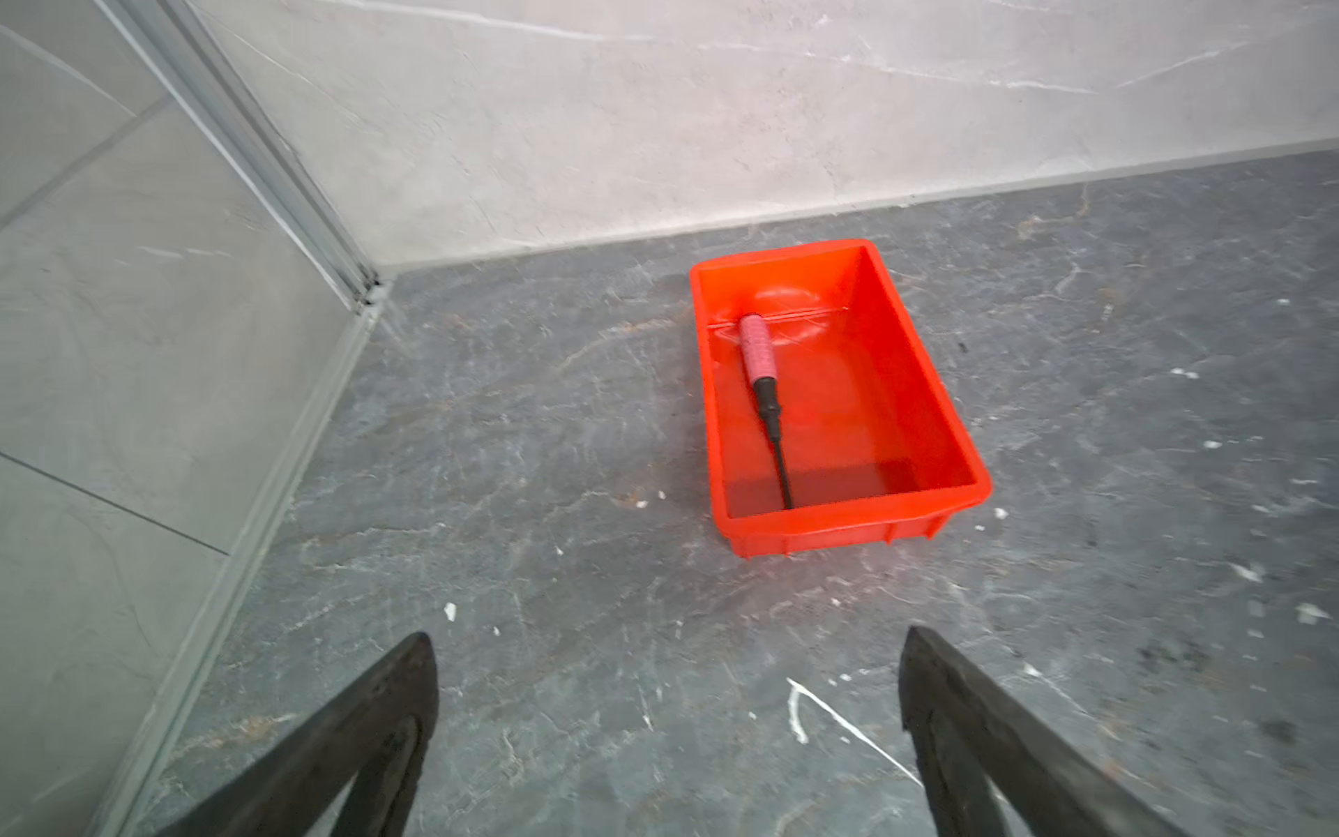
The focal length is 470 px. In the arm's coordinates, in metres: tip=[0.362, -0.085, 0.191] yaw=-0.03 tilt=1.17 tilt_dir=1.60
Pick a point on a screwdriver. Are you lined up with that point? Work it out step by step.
Screwdriver: pixel (764, 391)
Where the gripper would land, going straight down: (713, 757)
Gap right in the image ≈ 0.049 m
Gap up in the image ≈ 0.189 m
Image right, in the arm's axes = (cos(yaw), sin(yaw)) = (cos(-0.03), sin(-0.03)) = (1.000, -0.030)
Image up, in the arm's axes = (-sin(yaw), cos(yaw)) = (0.030, 1.000)
Move = gap right × image right + gap up × image up = 0.049 × (1.000, -0.030) + 0.189 × (0.030, 1.000) = (0.055, 0.188) m
New position = tip + move = (0.362, -0.085) + (0.055, 0.188) = (0.417, 0.103) m
Length of the move = √(0.055² + 0.188²) = 0.196 m
Lined up (within 0.02 m)? 0.196 ≥ 0.02, so no
